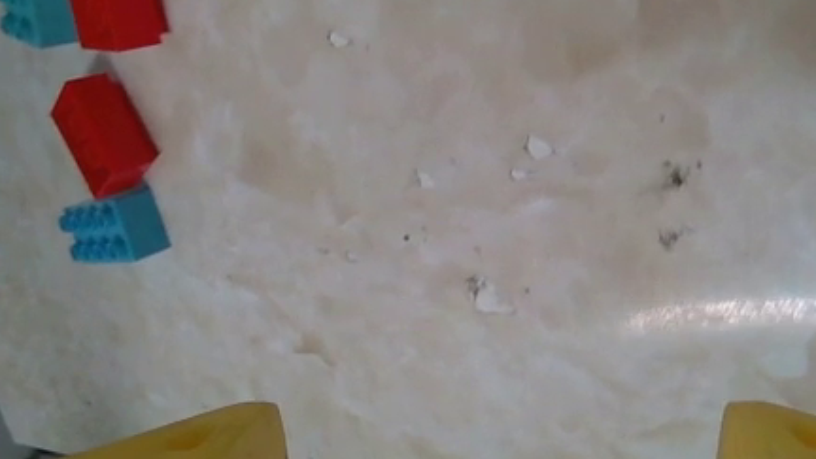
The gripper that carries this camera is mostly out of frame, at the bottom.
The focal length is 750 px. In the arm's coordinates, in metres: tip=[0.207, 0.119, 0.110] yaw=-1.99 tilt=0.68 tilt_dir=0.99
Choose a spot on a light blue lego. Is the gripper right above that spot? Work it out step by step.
Light blue lego: pixel (121, 229)
Going straight down, the gripper lands at: (777, 190)
Error right in the picture ≈ -0.288 m
Error up in the picture ≈ -0.084 m
Picture right, in the arm's axes = (cos(yaw), sin(yaw)) = (cos(-1.99), sin(-1.99)) = (-0.407, -0.913)
Picture up, in the arm's axes = (-sin(yaw), cos(yaw)) = (0.913, -0.407)
Move = error right · picture right + error up · picture up = -0.288 · (-0.407, -0.913) + (-0.084) · (0.913, -0.407) = (0.041, 0.297) m
New position = tip + move = (0.207, 0.119) + (0.041, 0.297) = (0.248, 0.416) m
Distance to move = √(0.041² + 0.297²) = 0.300 m
Lined up (within 0.02 m)? 0.300 ≥ 0.02, so no
